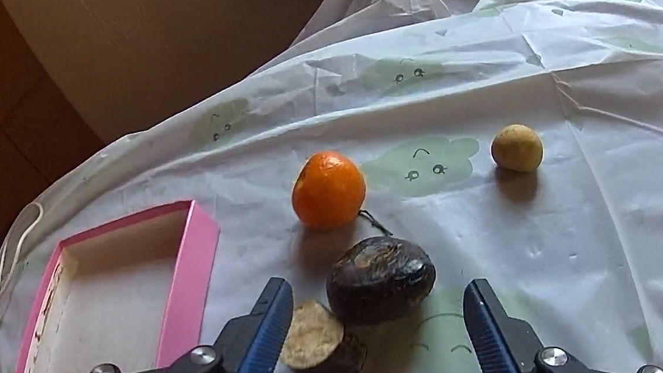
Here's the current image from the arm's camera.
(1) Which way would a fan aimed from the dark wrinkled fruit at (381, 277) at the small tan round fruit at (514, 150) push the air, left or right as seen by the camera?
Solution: right
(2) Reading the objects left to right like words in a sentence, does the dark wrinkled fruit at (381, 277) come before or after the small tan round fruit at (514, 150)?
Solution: before
